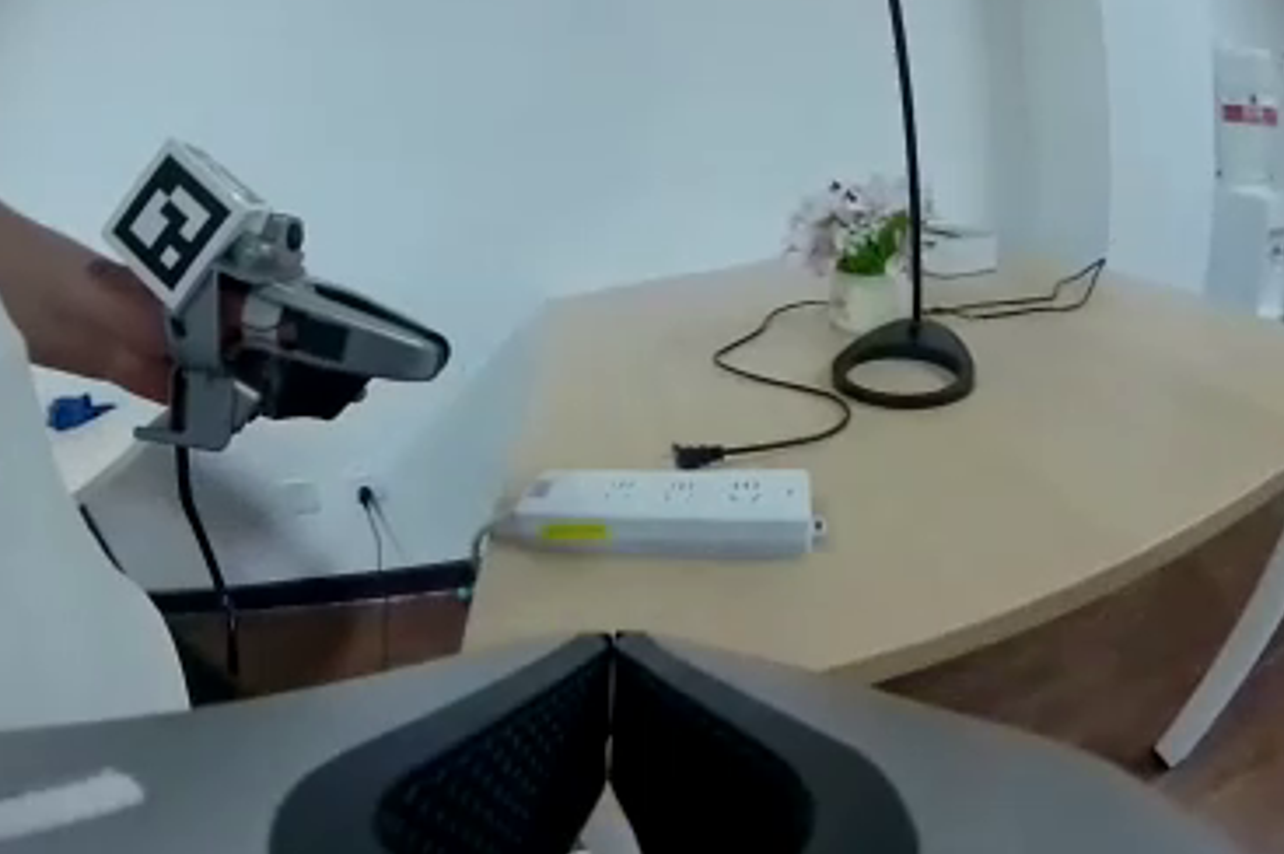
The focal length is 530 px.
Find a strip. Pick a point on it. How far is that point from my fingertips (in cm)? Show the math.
Where the fingertips would meet: pixel (576, 626), depth ≈ 10.7 cm
Strip: pixel (659, 505), depth ≈ 34.1 cm
Forward = object depth - fingertip depth = 34.1 - 10.7 = 23.4 cm
Right of the fingertips ≈ 4.0 cm
Down from the fingertips ≈ 3.1 cm
Distance = sqrt(forward^2 + right^2 + down^2) = sqrt(23.4^2 + 4.0^2 + 3.1^2) = 23.9 cm
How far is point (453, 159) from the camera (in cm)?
103.1
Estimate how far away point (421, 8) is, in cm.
91.6
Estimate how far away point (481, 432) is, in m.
1.256
